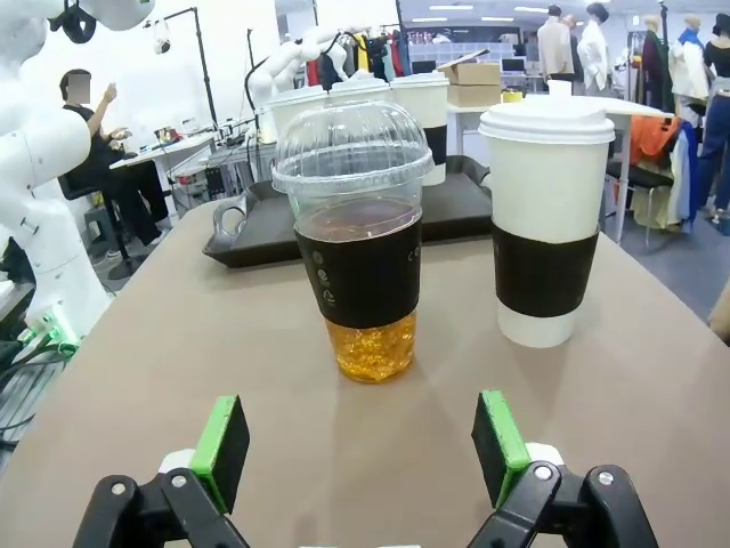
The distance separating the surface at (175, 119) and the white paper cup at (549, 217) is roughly 246.6 cm.
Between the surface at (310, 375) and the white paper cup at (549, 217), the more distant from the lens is the surface at (310, 375).
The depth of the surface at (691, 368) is 23.3 cm.
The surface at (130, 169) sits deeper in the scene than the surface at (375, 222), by 197.9 cm.
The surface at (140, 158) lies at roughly 200.1 cm from the camera.
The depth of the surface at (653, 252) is 207.9 cm.
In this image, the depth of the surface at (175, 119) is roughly 213.9 cm.
